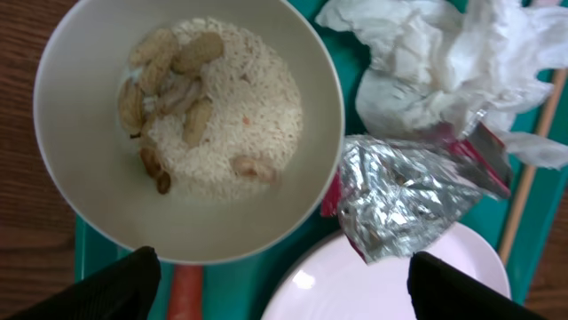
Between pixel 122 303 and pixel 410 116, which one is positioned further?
pixel 410 116

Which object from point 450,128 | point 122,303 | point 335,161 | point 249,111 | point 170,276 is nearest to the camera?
point 122,303

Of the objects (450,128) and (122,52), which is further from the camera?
(122,52)

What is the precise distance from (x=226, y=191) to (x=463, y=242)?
0.16m

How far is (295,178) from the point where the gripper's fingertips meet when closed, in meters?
0.06

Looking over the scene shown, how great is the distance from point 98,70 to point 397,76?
0.14 meters

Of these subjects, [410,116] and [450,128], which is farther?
[410,116]

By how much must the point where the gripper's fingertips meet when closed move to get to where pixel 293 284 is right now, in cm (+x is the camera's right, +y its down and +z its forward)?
(0.6, 4.3, 8.4)

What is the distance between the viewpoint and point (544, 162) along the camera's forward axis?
5.74 inches

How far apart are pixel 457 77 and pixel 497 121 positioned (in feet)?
0.13

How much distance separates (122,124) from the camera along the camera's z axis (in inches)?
5.63

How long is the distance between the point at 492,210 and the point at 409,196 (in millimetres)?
117

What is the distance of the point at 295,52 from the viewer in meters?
0.13

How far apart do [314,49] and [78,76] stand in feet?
0.31

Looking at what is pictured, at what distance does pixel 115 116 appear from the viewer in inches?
5.61

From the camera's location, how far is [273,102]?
0.15m

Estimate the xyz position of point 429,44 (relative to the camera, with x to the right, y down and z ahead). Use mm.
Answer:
(75, -60, 148)

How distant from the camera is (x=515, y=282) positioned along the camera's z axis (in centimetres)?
21.7

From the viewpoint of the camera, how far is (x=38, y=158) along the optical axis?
15.1 centimetres

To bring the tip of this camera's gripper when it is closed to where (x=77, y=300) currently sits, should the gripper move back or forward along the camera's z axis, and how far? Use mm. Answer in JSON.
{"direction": "back", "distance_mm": 35}

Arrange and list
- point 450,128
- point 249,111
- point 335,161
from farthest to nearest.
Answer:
point 249,111 → point 335,161 → point 450,128

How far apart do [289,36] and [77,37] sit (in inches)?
3.21

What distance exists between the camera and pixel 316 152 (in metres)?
0.14

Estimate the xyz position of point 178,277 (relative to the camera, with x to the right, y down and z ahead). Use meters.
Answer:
(-0.061, 0.067, 0.164)

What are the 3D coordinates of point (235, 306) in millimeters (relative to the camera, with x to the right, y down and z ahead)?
(-32, 95, 188)

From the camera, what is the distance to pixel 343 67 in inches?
6.54

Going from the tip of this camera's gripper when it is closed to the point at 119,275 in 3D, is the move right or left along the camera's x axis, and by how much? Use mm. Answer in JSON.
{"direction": "left", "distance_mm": 41}
